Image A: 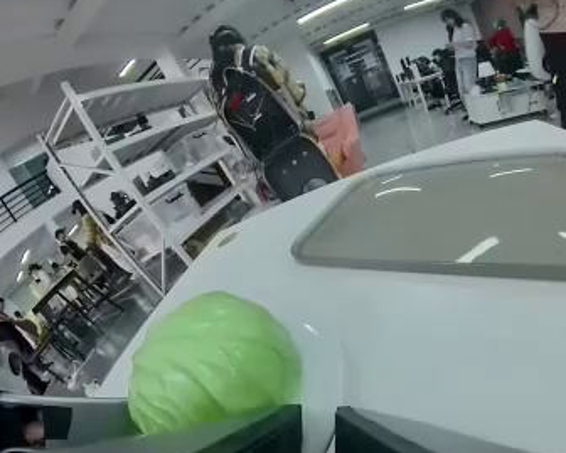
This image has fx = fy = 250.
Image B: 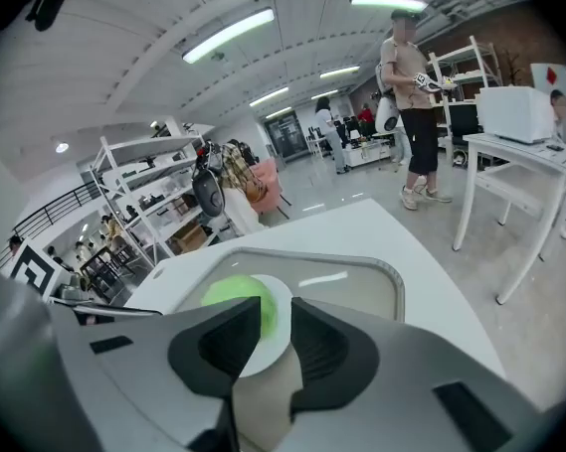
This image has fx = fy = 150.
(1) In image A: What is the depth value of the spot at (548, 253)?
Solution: Roughly 0.13 metres.
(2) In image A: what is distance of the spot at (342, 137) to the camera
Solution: It's about 2.27 metres away.
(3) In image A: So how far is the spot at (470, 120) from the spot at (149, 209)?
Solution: I get 3.73 metres.
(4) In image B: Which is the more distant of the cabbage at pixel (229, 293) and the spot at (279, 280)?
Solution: Probably the spot at (279, 280).
